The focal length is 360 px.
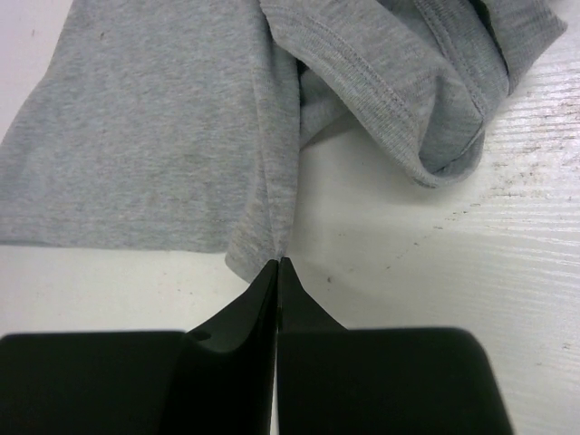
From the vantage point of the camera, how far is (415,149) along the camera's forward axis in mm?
121

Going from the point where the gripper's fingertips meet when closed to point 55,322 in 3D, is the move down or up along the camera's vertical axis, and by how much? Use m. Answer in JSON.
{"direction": "down", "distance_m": 0.064}

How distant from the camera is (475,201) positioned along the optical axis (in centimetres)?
14.9

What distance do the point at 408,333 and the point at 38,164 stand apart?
32.7 centimetres

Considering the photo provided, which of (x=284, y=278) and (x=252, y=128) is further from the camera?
(x=252, y=128)

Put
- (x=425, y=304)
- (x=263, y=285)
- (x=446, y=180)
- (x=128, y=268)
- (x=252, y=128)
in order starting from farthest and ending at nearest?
(x=128, y=268)
(x=252, y=128)
(x=425, y=304)
(x=446, y=180)
(x=263, y=285)

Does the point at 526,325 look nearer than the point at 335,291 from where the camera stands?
Yes

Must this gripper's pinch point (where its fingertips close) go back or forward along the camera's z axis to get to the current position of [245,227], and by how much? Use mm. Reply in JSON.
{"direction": "forward", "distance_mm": 38}

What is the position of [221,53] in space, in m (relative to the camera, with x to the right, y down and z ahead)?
(-0.040, -0.095, 0.201)

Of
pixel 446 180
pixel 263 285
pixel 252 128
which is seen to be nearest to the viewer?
pixel 263 285

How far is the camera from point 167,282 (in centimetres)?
23.0

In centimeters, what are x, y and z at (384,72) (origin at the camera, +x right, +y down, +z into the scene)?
(3.0, -4.8, 11.5)

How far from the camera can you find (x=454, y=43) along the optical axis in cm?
11.9

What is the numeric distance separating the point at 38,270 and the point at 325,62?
0.980 ft

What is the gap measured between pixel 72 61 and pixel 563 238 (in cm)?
32.2

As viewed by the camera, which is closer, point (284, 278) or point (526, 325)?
point (284, 278)

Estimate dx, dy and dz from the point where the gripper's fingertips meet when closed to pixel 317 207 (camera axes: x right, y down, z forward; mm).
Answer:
(18, -26, 31)

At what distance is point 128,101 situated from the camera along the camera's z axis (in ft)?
0.779

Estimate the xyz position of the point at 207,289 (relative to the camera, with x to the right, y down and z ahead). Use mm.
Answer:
(-51, 42, 216)

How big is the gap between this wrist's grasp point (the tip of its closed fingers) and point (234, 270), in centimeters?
5.3

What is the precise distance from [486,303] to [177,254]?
0.566 ft

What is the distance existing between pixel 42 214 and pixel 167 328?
148mm

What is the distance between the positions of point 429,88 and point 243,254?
0.118m

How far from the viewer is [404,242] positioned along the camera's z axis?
0.162 meters

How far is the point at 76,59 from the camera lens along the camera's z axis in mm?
259

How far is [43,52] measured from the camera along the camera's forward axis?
0.911ft

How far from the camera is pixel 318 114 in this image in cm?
16.7
